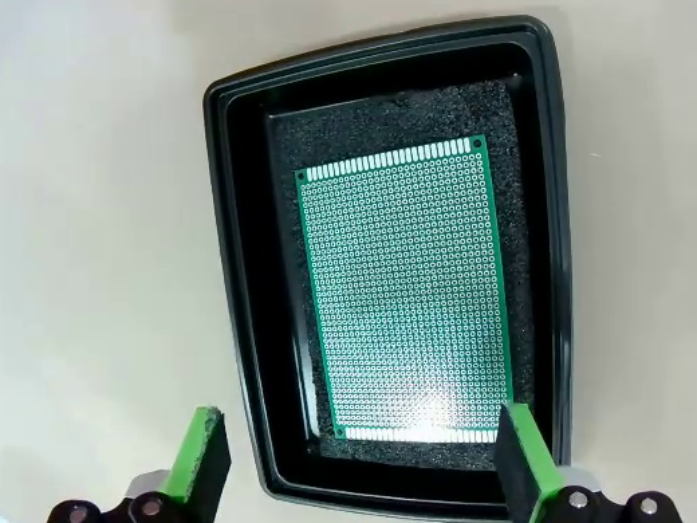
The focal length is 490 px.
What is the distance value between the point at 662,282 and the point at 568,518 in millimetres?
123

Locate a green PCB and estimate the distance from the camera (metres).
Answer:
(408, 290), 0.189 metres

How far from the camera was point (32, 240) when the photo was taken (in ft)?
0.98

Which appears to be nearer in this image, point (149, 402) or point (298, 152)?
point (298, 152)

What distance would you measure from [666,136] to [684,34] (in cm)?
4.5

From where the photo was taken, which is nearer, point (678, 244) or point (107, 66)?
point (678, 244)

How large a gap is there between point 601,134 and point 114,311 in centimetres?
27.6

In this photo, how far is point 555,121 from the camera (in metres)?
0.15

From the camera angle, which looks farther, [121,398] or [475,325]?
[121,398]

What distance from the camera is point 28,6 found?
279 millimetres

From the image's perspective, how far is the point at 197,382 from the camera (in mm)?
254

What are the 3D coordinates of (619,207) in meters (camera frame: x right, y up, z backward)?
(0.105, 0.022, -0.166)

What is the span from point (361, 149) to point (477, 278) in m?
0.07

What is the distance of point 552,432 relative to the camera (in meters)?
0.17

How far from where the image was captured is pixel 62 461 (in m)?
0.33

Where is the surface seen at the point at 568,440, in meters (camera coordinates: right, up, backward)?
(0.084, -0.067, -0.162)

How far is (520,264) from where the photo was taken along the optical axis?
172 millimetres

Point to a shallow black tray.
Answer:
[251,284]

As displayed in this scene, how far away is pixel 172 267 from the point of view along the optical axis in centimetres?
24.9
